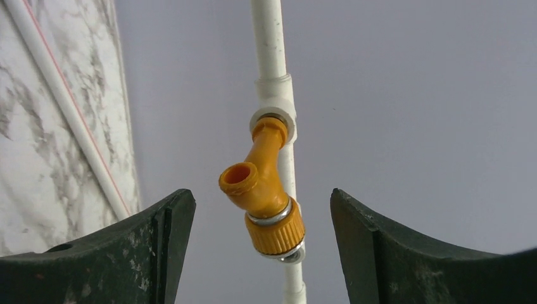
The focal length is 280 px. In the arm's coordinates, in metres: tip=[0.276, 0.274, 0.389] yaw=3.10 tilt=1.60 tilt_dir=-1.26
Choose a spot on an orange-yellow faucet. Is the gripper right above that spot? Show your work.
Orange-yellow faucet: pixel (249, 182)
Spot straight below the gripper: (260, 188)
Error right in the image ≈ -0.013 m
Error up in the image ≈ -0.013 m, ignoring height (the point only appears above the landing spot because of the viewpoint)
Image right, in the arm's axes = (cos(yaw), sin(yaw)) = (cos(3.10), sin(3.10)) = (-0.999, 0.042)
Image up, in the arm's axes = (-sin(yaw), cos(yaw)) = (-0.042, -0.999)
Move = error right * image right + error up * image up = -0.013 * (-0.999, 0.042) + (-0.013) * (-0.042, -0.999) = (0.014, 0.012) m
New position = tip + move = (0.276, 0.274) + (0.014, 0.012) = (0.290, 0.286) m
Distance to move = sqrt(0.014^2 + 0.012^2) = 0.018 m
Lined up (within 0.02 m)? 0.018 < 0.02, so yes
